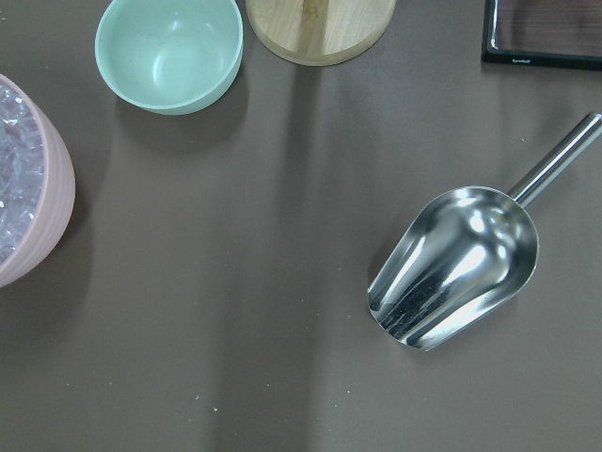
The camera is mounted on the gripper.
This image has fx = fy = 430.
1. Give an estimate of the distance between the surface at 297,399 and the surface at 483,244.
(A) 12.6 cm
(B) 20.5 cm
(B) 20.5 cm
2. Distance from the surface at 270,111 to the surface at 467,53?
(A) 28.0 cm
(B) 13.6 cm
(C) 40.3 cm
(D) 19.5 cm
(D) 19.5 cm
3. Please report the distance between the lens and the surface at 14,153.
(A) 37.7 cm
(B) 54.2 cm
(A) 37.7 cm
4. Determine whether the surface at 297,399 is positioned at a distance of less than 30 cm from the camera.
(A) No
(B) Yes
(A) No
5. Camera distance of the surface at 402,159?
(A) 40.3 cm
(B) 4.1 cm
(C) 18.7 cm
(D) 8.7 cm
(A) 40.3 cm
